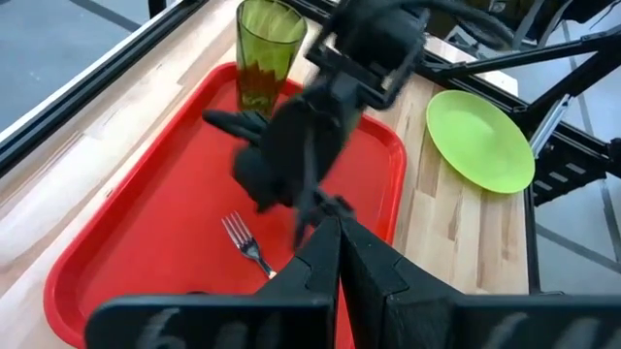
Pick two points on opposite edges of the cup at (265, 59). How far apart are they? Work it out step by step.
Physical size: about 7.7 cm
Edge pixels: (237, 59), (293, 59)
Size in pixels = 293 - 237 = 56 px
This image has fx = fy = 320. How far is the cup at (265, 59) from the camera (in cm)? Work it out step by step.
Distance from the camera = focal length * physical size / size in pixels = 320 * 7.7 / 56 = 44.0 cm
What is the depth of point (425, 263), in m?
0.47
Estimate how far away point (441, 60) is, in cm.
73.3
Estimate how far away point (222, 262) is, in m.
0.39
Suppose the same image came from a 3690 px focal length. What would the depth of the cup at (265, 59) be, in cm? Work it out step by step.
Distance from the camera = focal length * physical size / size in pixels = 3690 * 7.7 / 56 = 507.4 cm
